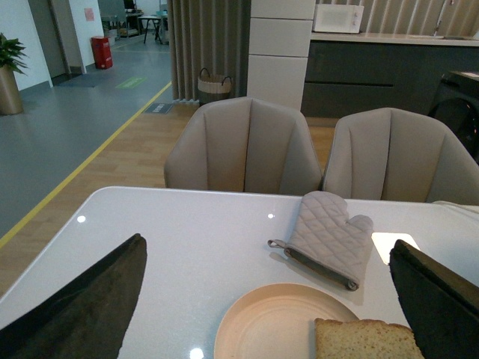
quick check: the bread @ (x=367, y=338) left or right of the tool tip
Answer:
right
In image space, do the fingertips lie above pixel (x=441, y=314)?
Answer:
yes
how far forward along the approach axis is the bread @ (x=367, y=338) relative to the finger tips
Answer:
17.4 cm
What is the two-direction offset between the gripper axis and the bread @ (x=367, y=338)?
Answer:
right by 17.1 cm, down by 32.7 cm
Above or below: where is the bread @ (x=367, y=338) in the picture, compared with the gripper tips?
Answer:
below
